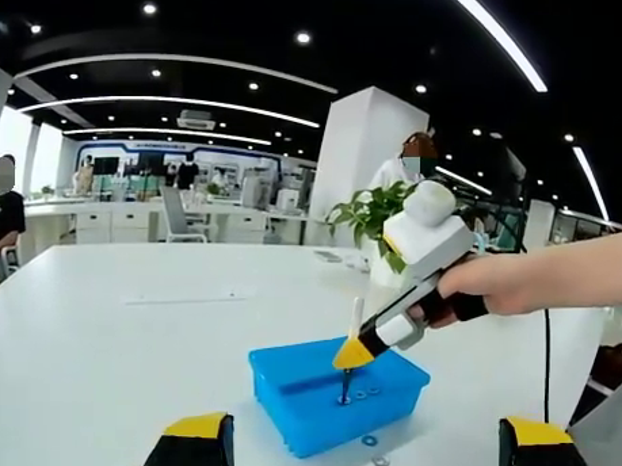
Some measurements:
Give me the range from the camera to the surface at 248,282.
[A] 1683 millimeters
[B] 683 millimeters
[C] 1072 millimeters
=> B
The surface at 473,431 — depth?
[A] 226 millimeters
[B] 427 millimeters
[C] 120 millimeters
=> A
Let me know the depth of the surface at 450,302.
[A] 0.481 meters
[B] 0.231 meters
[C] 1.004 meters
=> B
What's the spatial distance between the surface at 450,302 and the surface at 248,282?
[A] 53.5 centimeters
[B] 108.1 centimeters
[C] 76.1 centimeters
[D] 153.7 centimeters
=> A
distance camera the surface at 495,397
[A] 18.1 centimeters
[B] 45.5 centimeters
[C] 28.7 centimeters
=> C
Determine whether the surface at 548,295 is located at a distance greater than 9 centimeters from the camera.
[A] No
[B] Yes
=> B
